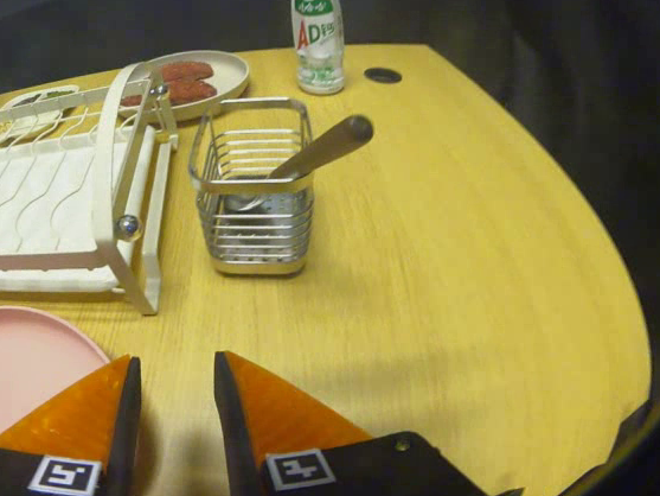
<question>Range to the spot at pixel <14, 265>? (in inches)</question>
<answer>Around 6.6in</answer>
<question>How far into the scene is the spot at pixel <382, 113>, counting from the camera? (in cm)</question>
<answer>Around 43.5cm</answer>
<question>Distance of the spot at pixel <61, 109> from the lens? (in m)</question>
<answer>Around 0.319m</answer>
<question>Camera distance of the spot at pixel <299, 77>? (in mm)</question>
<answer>Around 460mm</answer>
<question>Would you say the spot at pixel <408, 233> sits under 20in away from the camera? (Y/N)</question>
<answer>Y</answer>
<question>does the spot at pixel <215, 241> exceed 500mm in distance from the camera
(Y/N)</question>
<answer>N</answer>
